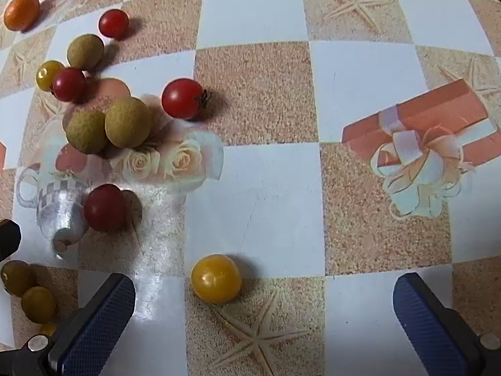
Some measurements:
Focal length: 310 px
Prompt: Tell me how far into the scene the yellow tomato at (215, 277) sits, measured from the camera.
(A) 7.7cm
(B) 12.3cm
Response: (B)

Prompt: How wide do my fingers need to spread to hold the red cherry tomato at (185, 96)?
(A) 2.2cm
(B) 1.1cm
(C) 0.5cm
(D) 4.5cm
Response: (A)

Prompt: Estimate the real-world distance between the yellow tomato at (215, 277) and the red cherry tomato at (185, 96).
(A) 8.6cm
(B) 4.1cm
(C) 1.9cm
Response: (A)

